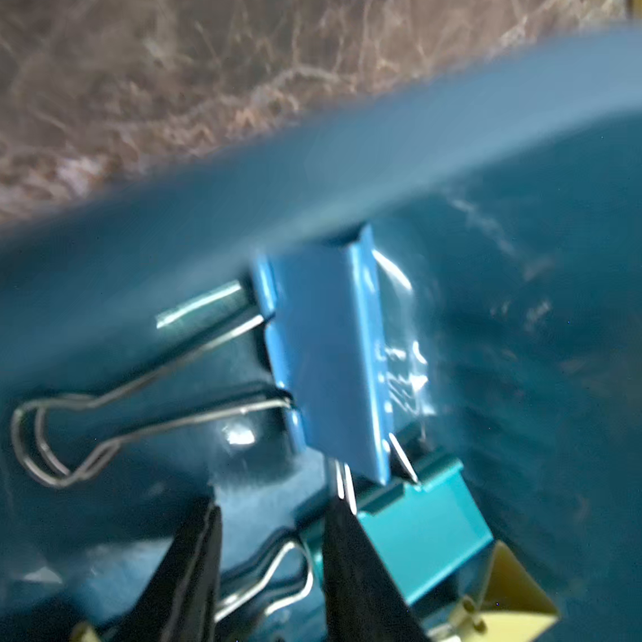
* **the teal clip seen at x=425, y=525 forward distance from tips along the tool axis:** 0.3in
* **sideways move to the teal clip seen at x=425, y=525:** 1.7in right
